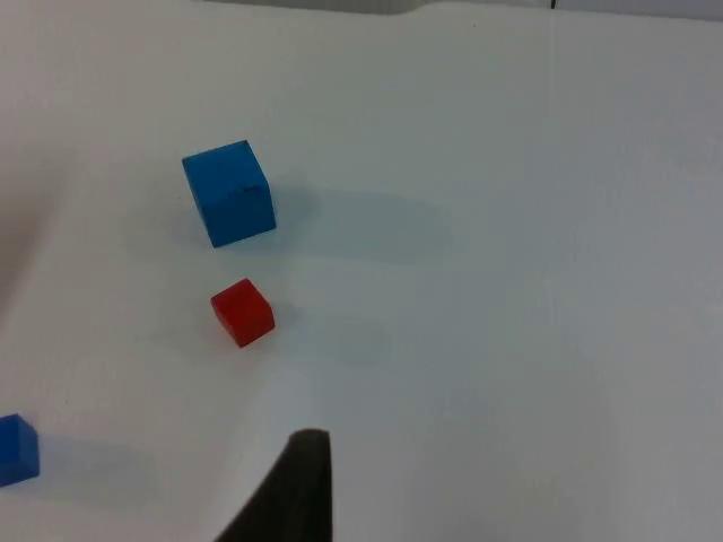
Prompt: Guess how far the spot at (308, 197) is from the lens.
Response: approximately 0.530 meters

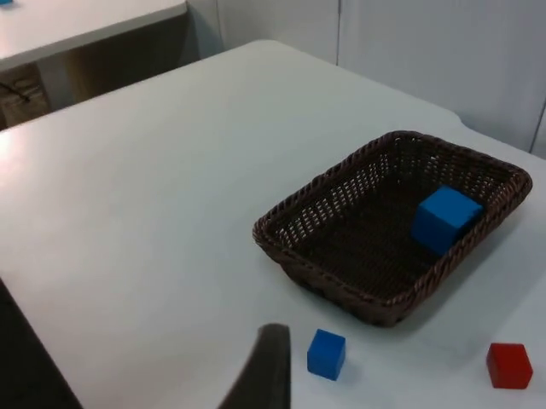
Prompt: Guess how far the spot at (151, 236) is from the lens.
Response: approximately 0.644 meters

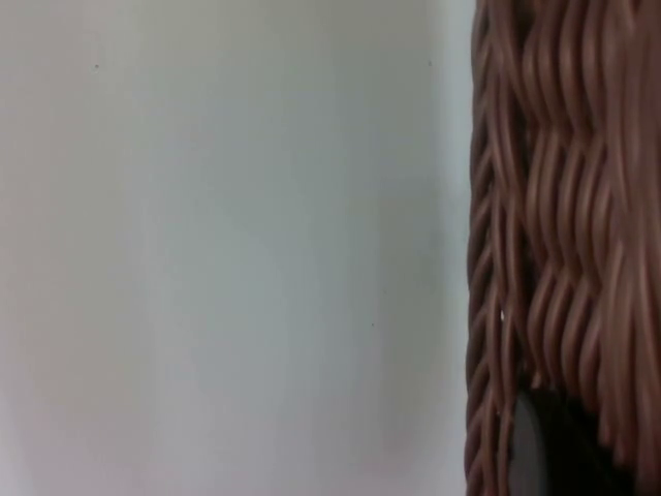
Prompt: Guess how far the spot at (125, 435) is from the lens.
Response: approximately 0.255 meters

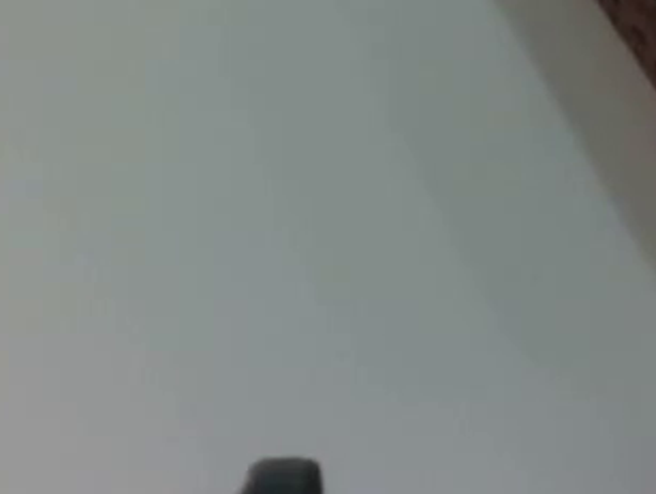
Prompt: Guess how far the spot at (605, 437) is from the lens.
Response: approximately 0.447 meters

